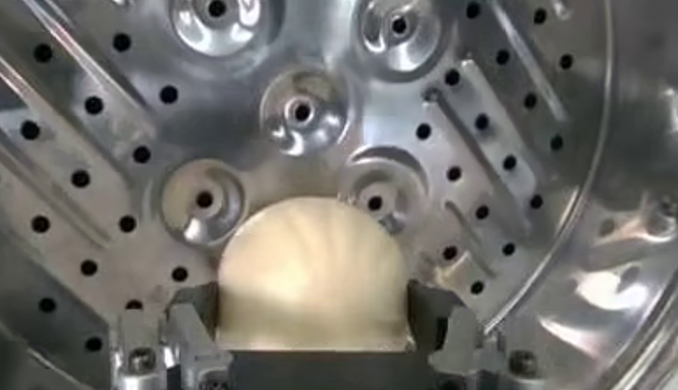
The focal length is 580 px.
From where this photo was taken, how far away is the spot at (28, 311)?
Roughly 0.214 meters.
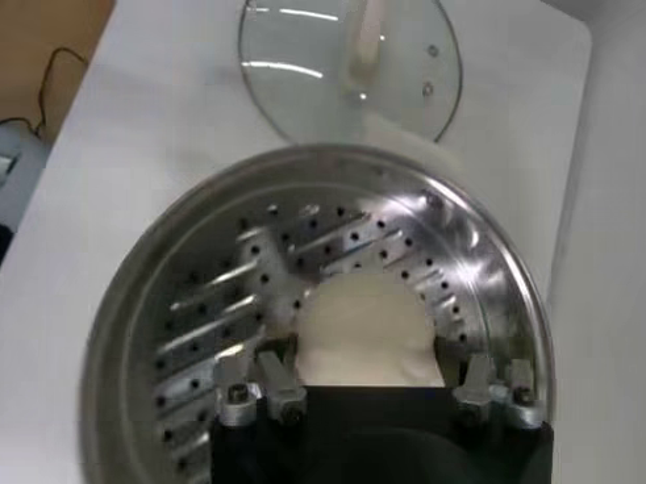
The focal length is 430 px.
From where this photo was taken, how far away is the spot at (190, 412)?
Roughly 0.308 meters.
